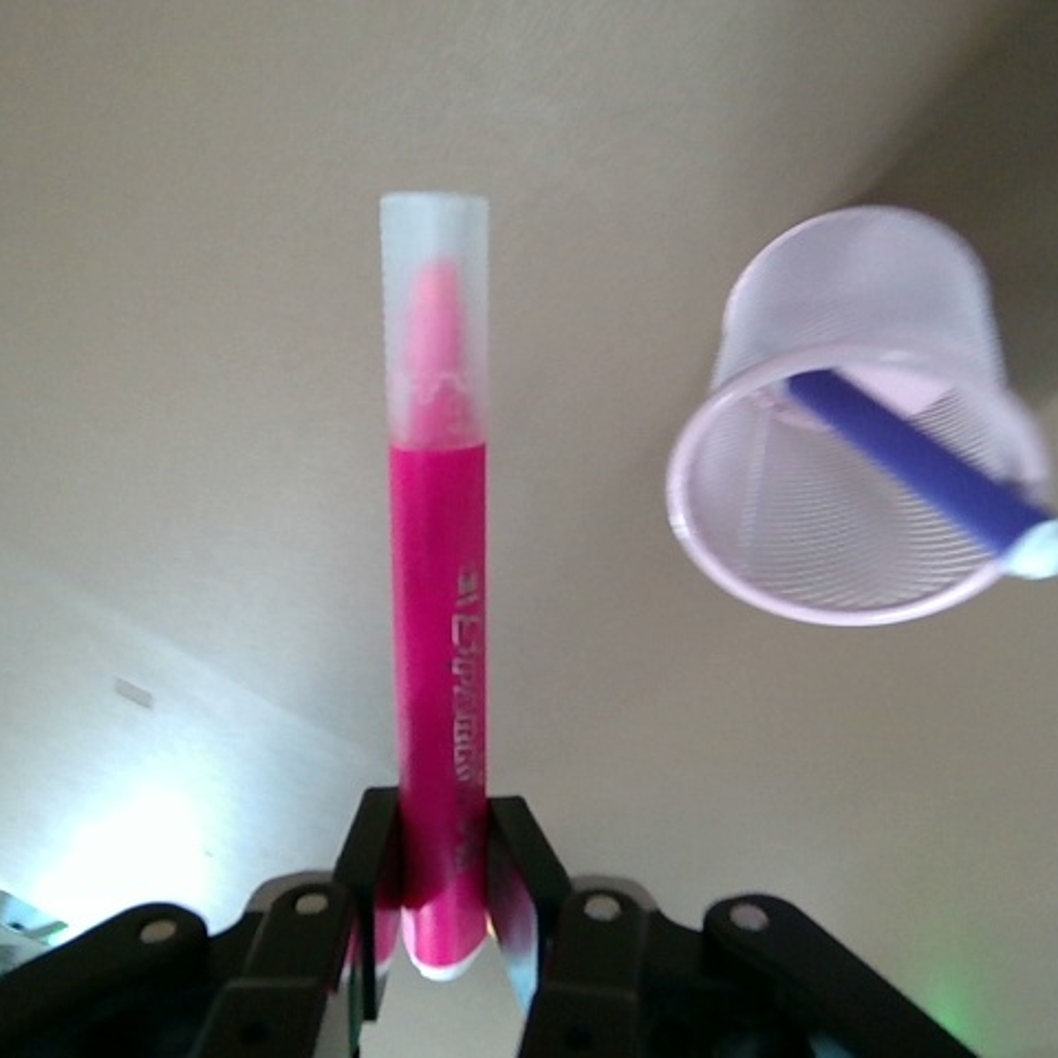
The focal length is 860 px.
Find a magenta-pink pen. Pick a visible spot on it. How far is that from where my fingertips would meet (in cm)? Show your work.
Where the fingertips would meet: pixel (458, 843), depth ≈ 16.4 cm
Magenta-pink pen: pixel (433, 232), depth ≈ 11.4 cm
Forward = object depth − fingertip depth = 11.4 − 16.4 = -5.0 cm
Right of the fingertips ≈ 0.0 cm
Down from the fingertips ≈ -10.0 cm
Straight-line distance = √(forward² + right² + down²) = √((-5.0)² + 0.0² + (-10.0)²) = 11.2 cm
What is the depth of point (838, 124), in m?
0.250
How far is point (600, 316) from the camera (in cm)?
31.4
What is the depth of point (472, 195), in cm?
29.8
